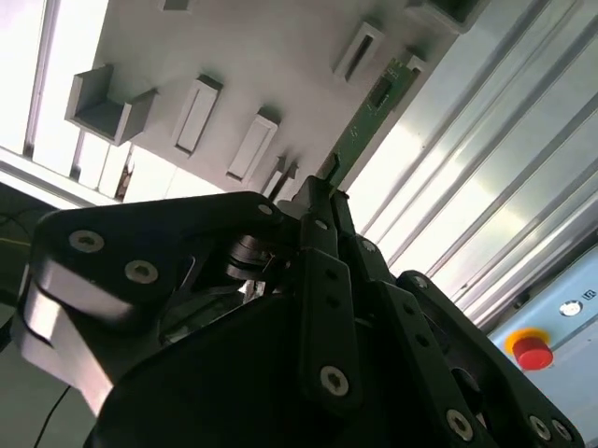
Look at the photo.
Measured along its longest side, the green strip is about 2.3 inches.
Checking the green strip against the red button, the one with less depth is the green strip.
